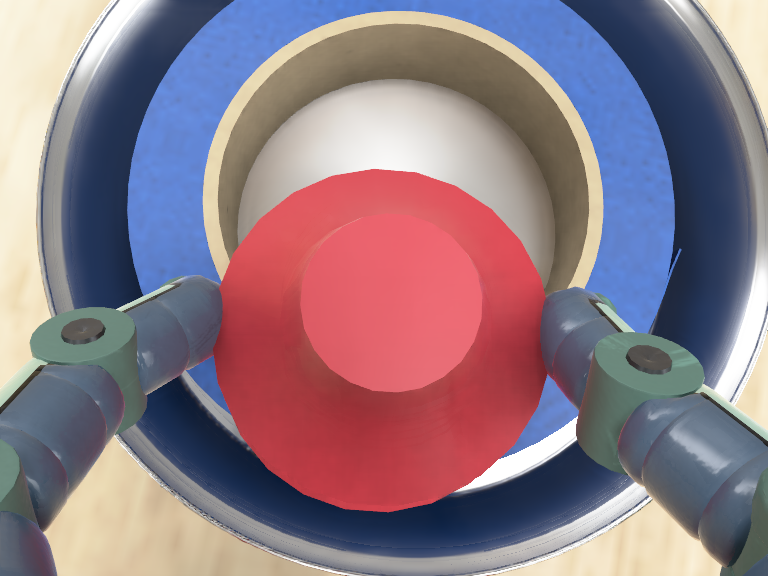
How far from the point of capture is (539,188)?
0.176m

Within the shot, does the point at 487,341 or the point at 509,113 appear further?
the point at 509,113

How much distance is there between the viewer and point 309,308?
0.070m

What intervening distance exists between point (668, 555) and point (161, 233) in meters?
0.139

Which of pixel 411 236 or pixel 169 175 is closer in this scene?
pixel 411 236

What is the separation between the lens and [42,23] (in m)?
0.192

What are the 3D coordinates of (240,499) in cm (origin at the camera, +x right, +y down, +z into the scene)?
(-2.8, 4.1, 13.8)

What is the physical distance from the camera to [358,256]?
7.1 cm

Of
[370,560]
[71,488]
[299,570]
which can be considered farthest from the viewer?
[299,570]

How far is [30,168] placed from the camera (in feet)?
0.604

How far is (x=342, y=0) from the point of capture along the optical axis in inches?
6.06

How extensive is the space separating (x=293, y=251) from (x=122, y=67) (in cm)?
9.6

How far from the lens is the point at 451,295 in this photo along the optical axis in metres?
0.071

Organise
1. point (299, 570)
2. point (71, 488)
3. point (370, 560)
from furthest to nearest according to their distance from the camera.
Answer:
1. point (299, 570)
2. point (370, 560)
3. point (71, 488)

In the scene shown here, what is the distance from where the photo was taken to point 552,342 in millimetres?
85

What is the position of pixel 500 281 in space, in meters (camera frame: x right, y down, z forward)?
(0.014, -0.001, 0.084)

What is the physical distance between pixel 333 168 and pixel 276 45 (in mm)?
34

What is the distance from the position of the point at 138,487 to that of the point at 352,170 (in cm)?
9.2

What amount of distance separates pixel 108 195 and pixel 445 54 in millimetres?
82

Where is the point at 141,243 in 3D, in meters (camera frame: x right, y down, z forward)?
(-0.048, -0.009, 0.142)

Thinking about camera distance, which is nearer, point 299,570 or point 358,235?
point 358,235

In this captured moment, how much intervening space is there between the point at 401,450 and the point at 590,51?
110mm

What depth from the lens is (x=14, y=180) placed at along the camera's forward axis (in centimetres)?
18.3
